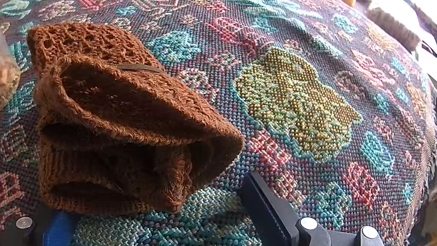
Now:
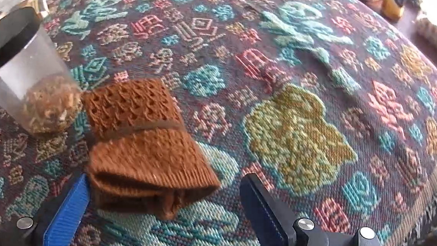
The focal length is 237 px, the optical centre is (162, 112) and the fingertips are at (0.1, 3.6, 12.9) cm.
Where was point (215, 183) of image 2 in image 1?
[238, 135]
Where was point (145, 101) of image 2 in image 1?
[120, 41]
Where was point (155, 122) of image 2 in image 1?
[137, 65]
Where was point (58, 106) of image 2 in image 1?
out of view
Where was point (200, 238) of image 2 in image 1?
[216, 242]
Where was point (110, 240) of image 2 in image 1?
out of view
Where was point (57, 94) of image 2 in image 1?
out of view
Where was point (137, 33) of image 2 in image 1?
[85, 7]
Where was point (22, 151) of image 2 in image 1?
out of view
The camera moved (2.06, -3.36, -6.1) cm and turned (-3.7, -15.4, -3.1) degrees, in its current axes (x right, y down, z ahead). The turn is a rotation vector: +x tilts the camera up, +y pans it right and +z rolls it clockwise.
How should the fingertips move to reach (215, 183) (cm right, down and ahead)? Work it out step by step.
In image 1: (238, 135)
Lens distortion: small
Corrected for the turn = (238, 135) rotated by (3.7, 15.4, 3.1) degrees = (315, 128)
Disparity in x = 315 - 215 = 100 px
Pixels from centre = 315 - 162 = 153 px
Depth = (focal length · move right - pixels from centre · move ahead) / disparity = (237 · 2.06 - 153 · (-6.1)) / 100 = (488.22 - (-933.3)) / 100 = 1421.52 / 100 = 14.2 cm
Right of the camera ≈ 3.4 cm
Down from the camera ≈ 4.5 cm
From the fingertips = (right, down, depth) - fingertips = (3.4, 4.5, 14.2) - (0.1, 3.6, 12.9) = (3.3, 0.9, 1.3) cm
If I closed now, would that point be between the fingertips? maybe
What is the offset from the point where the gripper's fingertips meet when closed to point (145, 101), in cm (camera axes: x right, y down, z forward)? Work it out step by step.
In image 1: (120, 41)
Lens distortion: small
Corrected for the turn = (120, 41) rotated by (3.7, 15.4, 3.1) degrees = (188, 24)
Disparity in y = 24 - 101 = -77 px
Pixels from centre = 24 - 112 = -88 px
Depth = (focal length · move down - pixels from centre · move ahead) / disparity = (237 · (-3.36) - (-88) · (-6.1)) / (-77) = (-796.32 - 536.8) / (-77) = -1333.12 / (-77) = 17.3 cm
Right of the camera = (x - centre x) · depth / focal length = (145 - 162) · 17.3 / 237 = -1.2 cm
Down from the camera = (y - centre y) · depth / focal length = (101 - 112) · 17.3 / 237 = -0.8 cm
From the fingertips = (right, down, depth) - fingertips = (-1.2, -0.8, 17.3) - (0.1, 3.6, 12.9) = (-1.3, -4.4, 4.4) cm
If I closed now, would that point be between the fingertips? no
